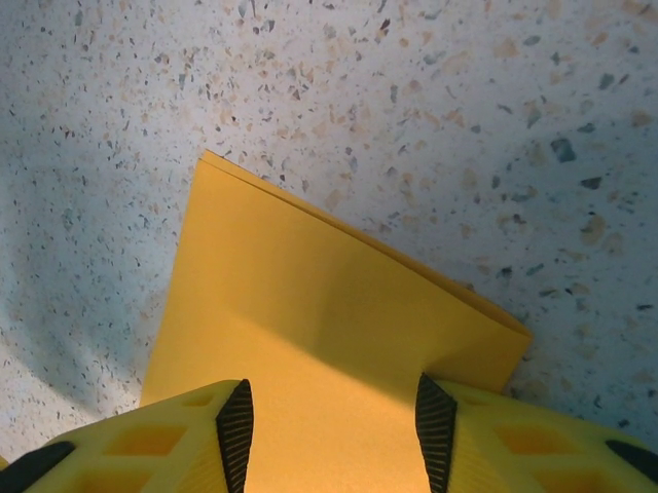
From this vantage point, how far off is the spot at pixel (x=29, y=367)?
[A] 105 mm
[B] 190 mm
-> [B] 190 mm
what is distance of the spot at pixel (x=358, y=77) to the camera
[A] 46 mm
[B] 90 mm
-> [B] 90 mm
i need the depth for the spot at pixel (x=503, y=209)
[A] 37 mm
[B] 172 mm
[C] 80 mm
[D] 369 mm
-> [C] 80 mm
